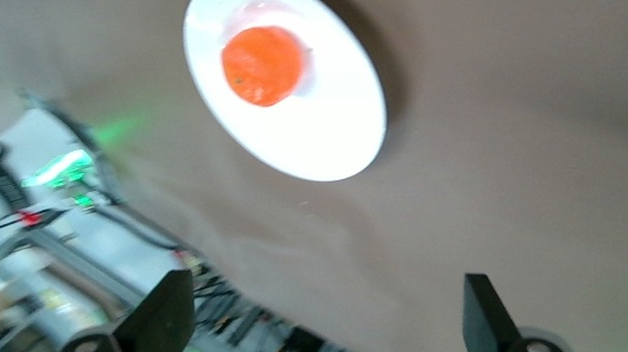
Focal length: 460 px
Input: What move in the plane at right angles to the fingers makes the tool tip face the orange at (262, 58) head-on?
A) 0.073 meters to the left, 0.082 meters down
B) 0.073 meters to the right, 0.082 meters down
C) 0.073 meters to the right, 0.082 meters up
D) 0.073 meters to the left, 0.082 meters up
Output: D)
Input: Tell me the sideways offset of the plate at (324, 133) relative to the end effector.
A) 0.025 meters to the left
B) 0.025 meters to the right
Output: A)
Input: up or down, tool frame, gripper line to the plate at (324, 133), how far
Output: 0.008 meters up
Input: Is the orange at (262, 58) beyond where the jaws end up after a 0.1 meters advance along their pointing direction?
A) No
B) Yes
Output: B)
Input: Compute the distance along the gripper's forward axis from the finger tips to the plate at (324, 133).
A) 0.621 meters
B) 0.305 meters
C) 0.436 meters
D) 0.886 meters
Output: B)
